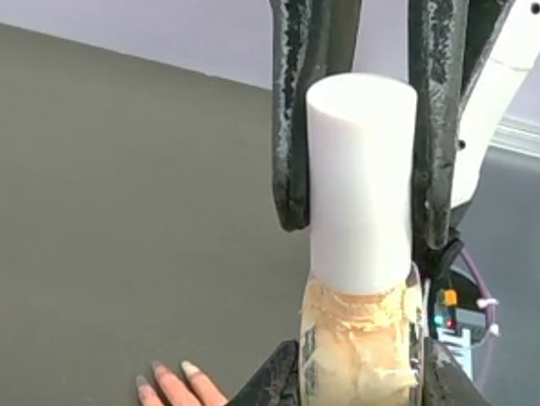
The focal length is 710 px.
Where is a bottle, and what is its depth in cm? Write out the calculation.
Location: (362, 310)
Endpoints: (308, 283), (419, 283)
Span in the image = 419 − 308 = 111 px
Real span ≈ 1.9 cm
Depth = focal length × real span ÷ span in the image = 710 × 1.9 ÷ 111 = 12.2 cm
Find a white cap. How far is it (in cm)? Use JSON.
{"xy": [359, 111], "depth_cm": 9.3}
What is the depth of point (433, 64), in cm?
10.0
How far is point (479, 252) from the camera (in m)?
0.717
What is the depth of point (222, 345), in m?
0.580
